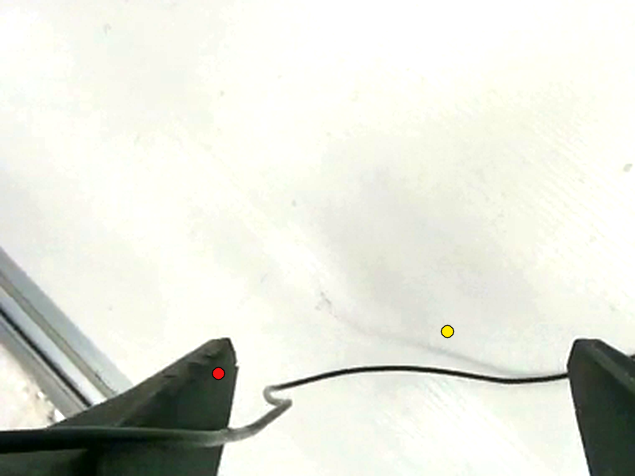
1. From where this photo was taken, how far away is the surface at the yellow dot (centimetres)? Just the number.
33.3
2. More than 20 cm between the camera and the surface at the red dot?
nope
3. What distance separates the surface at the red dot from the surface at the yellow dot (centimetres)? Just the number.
21.2
